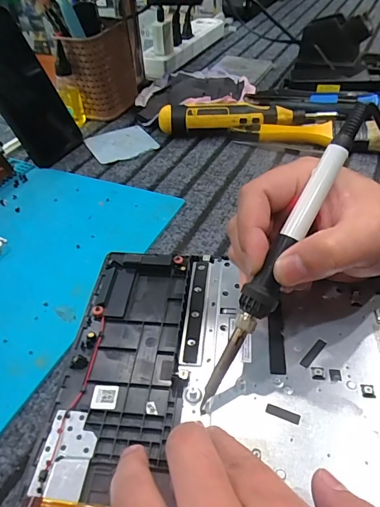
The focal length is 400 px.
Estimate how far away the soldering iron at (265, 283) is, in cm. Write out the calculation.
Edge pixels: (377, 107), (201, 409)
Real size across the view: about 20.8 cm
Size in pixels = sqrt((377 - 201)^2 + (409 - 107)^2) = 350 px
Depth = focal length * real size / size in pixels = 400 * 20.8 / 350 = 23.8 cm
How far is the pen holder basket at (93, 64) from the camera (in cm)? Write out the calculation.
Edge pixels: (93, 35), (112, 120)
Real size across the view: about 11.8 cm
Size in pixels = sqrt((112 - 93)^2 + (120 - 35)^2) = 87 px
Depth = focal length * real size / size in pixels = 400 * 11.8 / 87 = 54.3 cm
